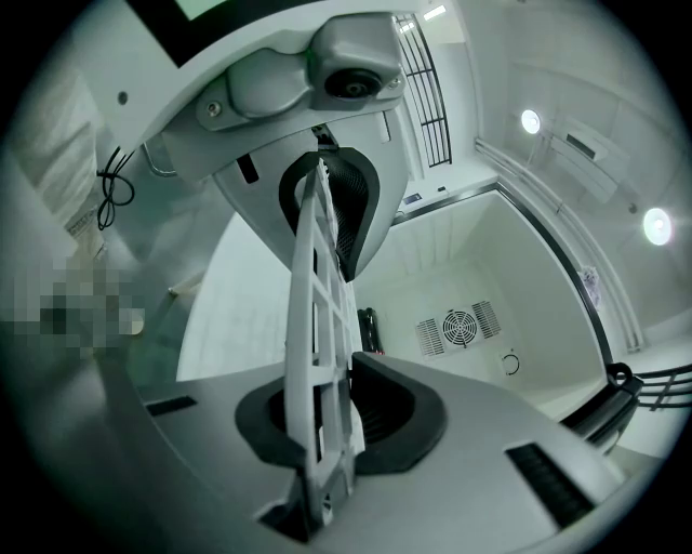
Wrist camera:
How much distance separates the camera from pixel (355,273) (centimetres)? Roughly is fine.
about 12 cm
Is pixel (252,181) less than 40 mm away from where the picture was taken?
no
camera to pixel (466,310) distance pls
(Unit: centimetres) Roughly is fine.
about 34 cm
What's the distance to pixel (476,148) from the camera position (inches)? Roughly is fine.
about 127 in
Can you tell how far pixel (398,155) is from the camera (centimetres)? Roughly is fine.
about 8 cm
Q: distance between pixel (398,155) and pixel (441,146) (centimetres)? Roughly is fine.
about 532 cm
